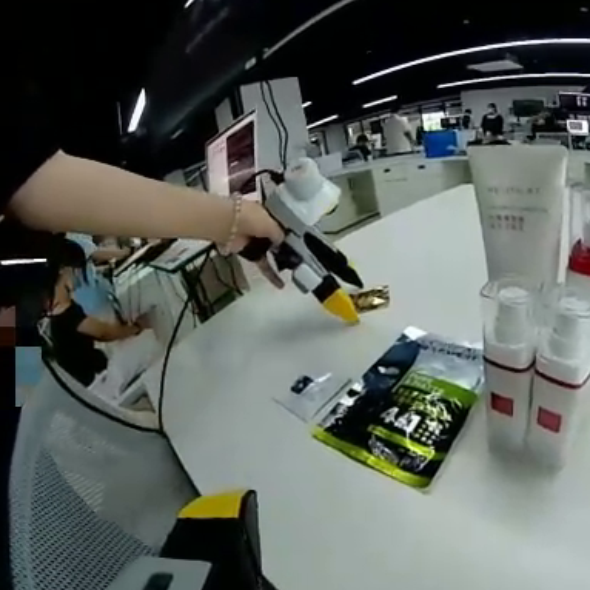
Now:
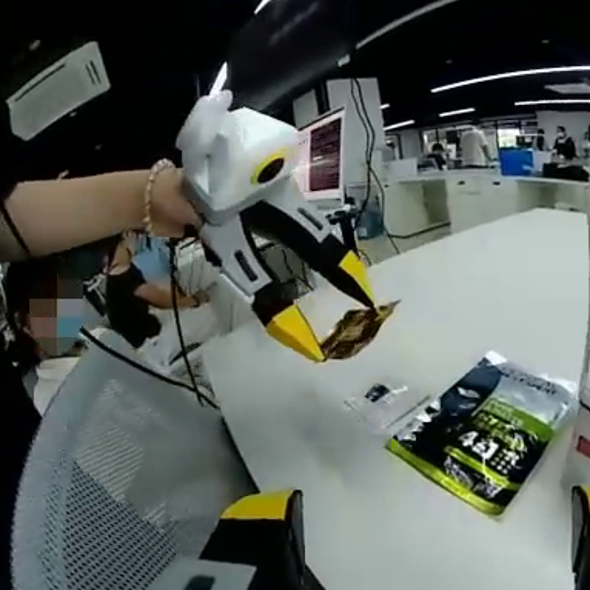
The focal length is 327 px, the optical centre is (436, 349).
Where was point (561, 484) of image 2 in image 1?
[489, 449]
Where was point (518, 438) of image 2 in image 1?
[440, 407]
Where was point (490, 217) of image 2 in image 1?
[419, 201]
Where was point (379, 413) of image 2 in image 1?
[305, 403]
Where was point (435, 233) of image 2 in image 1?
[362, 224]
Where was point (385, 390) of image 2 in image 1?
[309, 380]
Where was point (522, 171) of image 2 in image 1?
[447, 152]
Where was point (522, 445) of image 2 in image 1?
[446, 414]
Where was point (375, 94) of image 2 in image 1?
[295, 93]
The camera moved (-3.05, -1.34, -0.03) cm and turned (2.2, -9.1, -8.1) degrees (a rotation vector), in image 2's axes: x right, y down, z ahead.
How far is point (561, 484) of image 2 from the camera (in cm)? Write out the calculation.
In image 1: (489, 449)
Lens distortion: too large to triangulate
Depth by eye ≈ 21.4 cm
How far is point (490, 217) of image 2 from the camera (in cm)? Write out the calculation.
In image 1: (419, 201)
Lens distortion: too large to triangulate
Depth by eye ≈ 270.6 cm
